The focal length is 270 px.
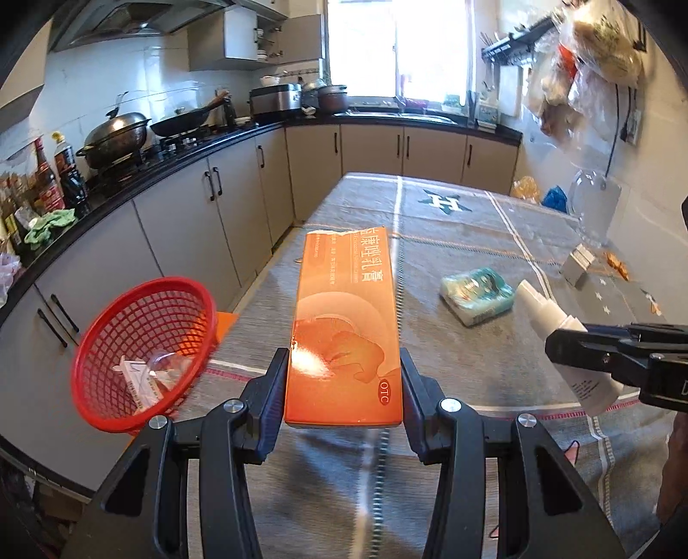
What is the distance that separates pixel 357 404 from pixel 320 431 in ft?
0.28

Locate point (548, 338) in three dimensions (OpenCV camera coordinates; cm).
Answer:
(11.1, 2.8, 10.9)

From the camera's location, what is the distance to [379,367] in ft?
0.33

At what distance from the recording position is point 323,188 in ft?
5.36

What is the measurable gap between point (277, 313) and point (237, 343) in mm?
48

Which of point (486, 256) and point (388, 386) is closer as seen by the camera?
point (388, 386)

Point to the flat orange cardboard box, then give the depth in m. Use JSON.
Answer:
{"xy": [348, 327], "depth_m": 0.112}

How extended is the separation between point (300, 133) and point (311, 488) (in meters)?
1.69

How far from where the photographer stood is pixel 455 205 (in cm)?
45.4

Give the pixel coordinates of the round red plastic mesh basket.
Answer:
[107,344]

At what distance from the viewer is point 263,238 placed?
1444 millimetres

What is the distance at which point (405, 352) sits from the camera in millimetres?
109

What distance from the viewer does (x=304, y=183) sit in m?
1.64

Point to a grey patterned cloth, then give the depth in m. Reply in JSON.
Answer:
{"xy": [451, 241], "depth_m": 0.351}

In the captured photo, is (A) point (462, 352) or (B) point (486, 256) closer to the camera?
(A) point (462, 352)

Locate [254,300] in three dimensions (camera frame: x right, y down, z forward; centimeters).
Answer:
(-8.9, 1.5, 25.5)

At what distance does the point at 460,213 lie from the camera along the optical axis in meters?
0.42

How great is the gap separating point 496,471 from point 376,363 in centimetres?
13.6

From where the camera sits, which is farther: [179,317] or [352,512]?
[179,317]

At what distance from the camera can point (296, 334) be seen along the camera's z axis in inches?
4.40
